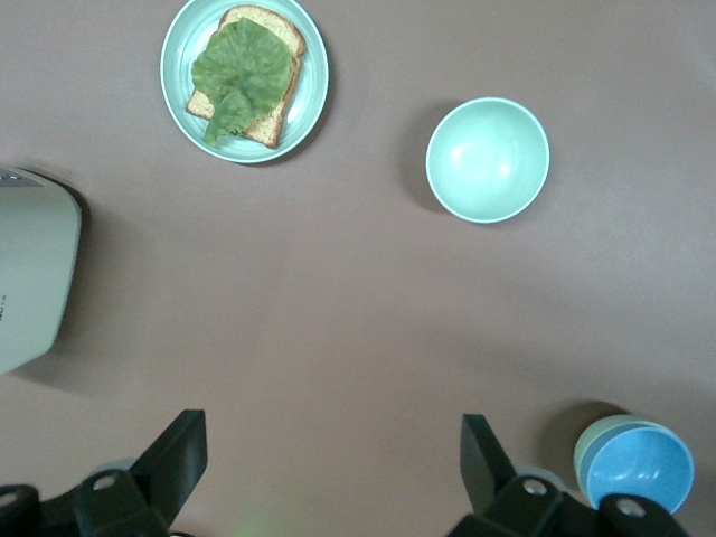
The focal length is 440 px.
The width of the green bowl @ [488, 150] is 13.3 cm.
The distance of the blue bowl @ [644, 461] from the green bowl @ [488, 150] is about 44.6 cm.
